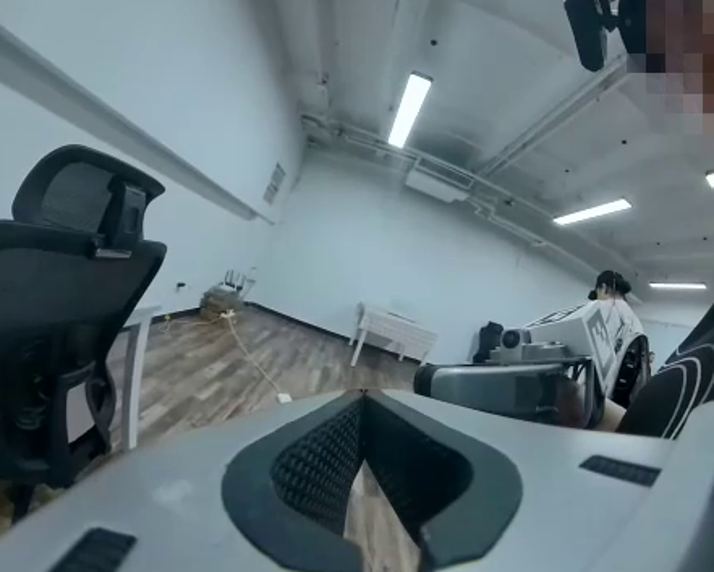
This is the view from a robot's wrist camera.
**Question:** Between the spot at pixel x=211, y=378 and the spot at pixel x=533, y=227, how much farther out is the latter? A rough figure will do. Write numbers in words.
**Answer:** one hundred seventy-nine centimetres

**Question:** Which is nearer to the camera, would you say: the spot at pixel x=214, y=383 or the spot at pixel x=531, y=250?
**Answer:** the spot at pixel x=214, y=383

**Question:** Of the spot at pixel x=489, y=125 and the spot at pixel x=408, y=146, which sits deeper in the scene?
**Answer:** the spot at pixel x=408, y=146

